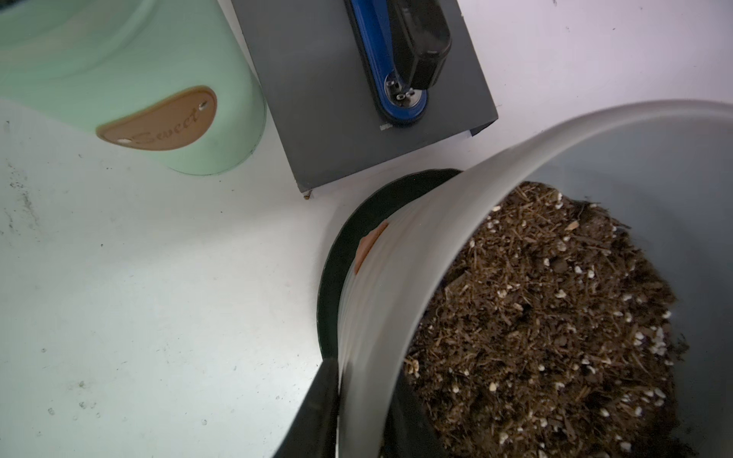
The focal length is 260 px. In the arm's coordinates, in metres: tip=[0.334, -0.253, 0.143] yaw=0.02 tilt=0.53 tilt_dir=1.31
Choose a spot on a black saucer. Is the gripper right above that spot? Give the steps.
Black saucer: at (344, 262)
Where the gripper would land: (362, 372)
Gap right in the picture ≈ 0.006 m, ignoring height (the point only appears left of the landing spot because of the viewpoint)
Gap up in the picture ≈ 0.027 m
Picture right, in the arm's axes = (cos(yaw), sin(yaw)) = (cos(0.02), sin(0.02)) = (1.000, 0.020)
Picture up, in the arm's axes = (-sin(yaw), cos(yaw)) = (-0.020, 1.000)
Move = gap right · picture right + gap up · picture up = 0.006 · (1.000, 0.020) + 0.027 · (-0.020, 1.000) = (0.005, 0.027) m
Goal = tip + move = (0.334, -0.253) + (0.005, 0.027) = (0.339, -0.226) m
Distance to move = √(0.005² + 0.027²) = 0.027 m
Lined up (within 0.02 m)? 0.027 ≥ 0.02, so no
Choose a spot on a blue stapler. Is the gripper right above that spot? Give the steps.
Blue stapler: at (400, 60)
Where the gripper would land: (362, 372)
Gap right in the picture ≈ 0.032 m
Gap up in the picture ≈ 0.147 m
Picture right, in the arm's axes = (cos(yaw), sin(yaw)) = (cos(0.02), sin(0.02)) = (1.000, 0.020)
Picture up, in the arm's axes = (-sin(yaw), cos(yaw)) = (-0.020, 1.000)
Move = gap right · picture right + gap up · picture up = 0.032 · (1.000, 0.020) + 0.147 · (-0.020, 1.000) = (0.029, 0.148) m
Goal = tip + move = (0.334, -0.253) + (0.029, 0.148) = (0.363, -0.105) m
Distance to move = √(0.029² + 0.148²) = 0.151 m
Lined up (within 0.02 m)? 0.151 ≥ 0.02, so no
